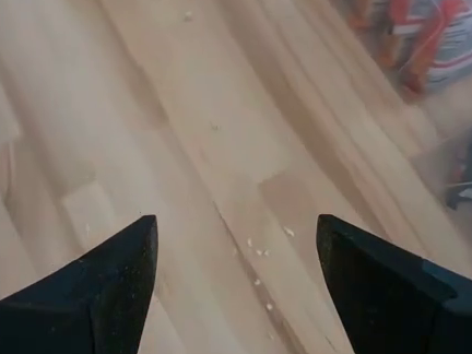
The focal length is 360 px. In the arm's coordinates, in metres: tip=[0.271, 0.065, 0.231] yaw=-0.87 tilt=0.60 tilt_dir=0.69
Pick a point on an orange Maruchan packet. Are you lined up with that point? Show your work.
Orange Maruchan packet: at (372, 0)
Spot straight below the gripper: (217, 244)
Error right in the image: about 0.160 m
Error up in the image: about 0.248 m
Image right, in the arm's axes = (cos(yaw), sin(yaw)) = (cos(-0.87), sin(-0.87)) = (0.645, -0.764)
Image up, in the arm's axes = (-sin(yaw), cos(yaw)) = (0.764, 0.645)
Move = error right * image right + error up * image up = 0.160 * (0.645, -0.764) + 0.248 * (0.764, 0.645) = (0.293, 0.038) m
Target = tip + move = (0.271, 0.065) + (0.293, 0.038) = (0.564, 0.103) m
Length of the move = sqrt(0.293^2 + 0.038^2) = 0.295 m
Lined up (within 0.02 m)? 0.295 >= 0.02, so no
